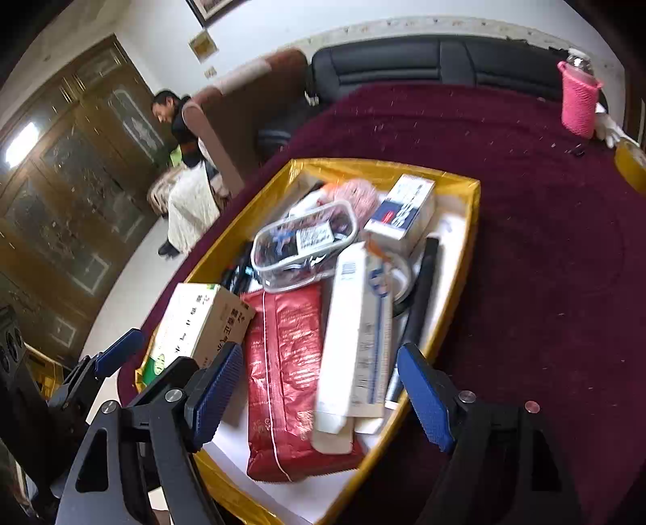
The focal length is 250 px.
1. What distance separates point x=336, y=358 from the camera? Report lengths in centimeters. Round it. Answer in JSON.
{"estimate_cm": 14}
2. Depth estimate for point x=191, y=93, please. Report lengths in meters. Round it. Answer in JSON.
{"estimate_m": 1.90}
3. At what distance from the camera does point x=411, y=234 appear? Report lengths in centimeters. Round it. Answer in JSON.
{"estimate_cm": 19}
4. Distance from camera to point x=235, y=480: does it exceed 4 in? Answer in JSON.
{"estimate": true}
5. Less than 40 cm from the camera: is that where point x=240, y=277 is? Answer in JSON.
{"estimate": true}
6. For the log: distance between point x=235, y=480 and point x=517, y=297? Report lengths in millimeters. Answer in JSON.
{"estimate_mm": 275}
